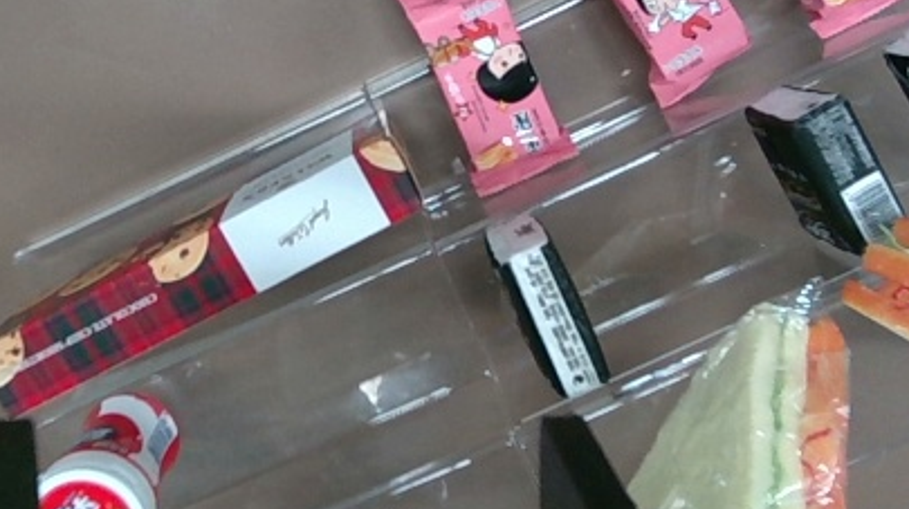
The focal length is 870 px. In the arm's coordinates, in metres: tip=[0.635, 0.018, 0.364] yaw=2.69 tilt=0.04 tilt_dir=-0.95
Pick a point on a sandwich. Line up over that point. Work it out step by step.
Sandwich: at (757, 431)
Going straight down, the gripper lands at: (353, 180)
Error right in the picture ≈ 0.158 m
Error up in the picture ≈ -0.086 m
Picture right, in the arm's axes = (cos(yaw), sin(yaw)) = (cos(2.69), sin(2.69)) = (-0.900, 0.436)
Picture up, in the arm's axes = (-sin(yaw), cos(yaw)) = (-0.436, -0.900)
Move = error right × picture right + error up × picture up = 0.158 × (-0.900, 0.436) + (-0.086) × (-0.436, -0.900) = (-0.105, 0.146) m
Target = tip + move = (0.635, 0.018) + (-0.105, 0.146) = (0.530, 0.164) m
Distance to move = √((-0.105)² + 0.146²) = 0.180 m
Lined up already (within 0.02 m)? 0.180 ≥ 0.02, so no
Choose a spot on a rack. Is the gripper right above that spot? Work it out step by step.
Rack: at (609, 263)
Going straight down, the gripper lands at: (353, 180)
Error right in the picture ≈ 0.152 m
Error up in the picture ≈ -0.072 m
Picture right, in the arm's axes = (cos(yaw), sin(yaw)) = (cos(2.69), sin(2.69)) = (-0.900, 0.436)
Picture up, in the arm's axes = (-sin(yaw), cos(yaw)) = (-0.436, -0.900)
Move = error right × picture right + error up × picture up = 0.152 × (-0.900, 0.436) + (-0.072) × (-0.436, -0.900) = (-0.105, 0.131) m
Target = tip + move = (0.635, 0.018) + (-0.105, 0.131) = (0.530, 0.149) m
Distance to move = √((-0.105)² + 0.131²) = 0.168 m
Lined up (within 0.02 m)? 0.168 ≥ 0.02, so no
